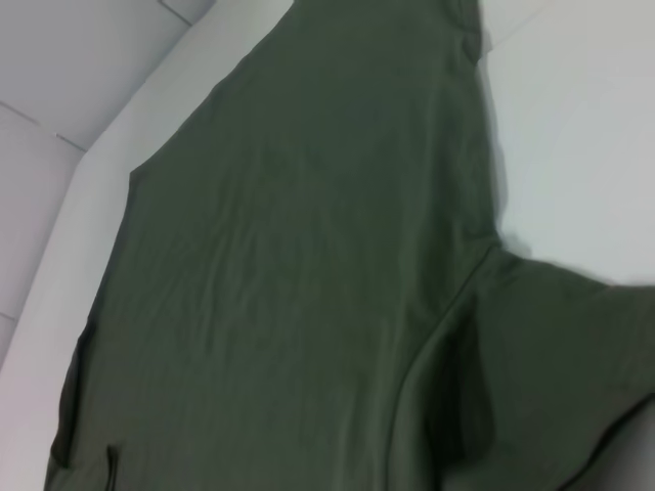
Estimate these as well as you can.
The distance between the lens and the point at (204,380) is 43.1cm.
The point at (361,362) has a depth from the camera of 31.3cm.
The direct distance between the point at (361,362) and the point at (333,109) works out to 23.1cm.
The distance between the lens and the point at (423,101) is 38.4cm.
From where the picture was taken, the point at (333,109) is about 47.5cm away.
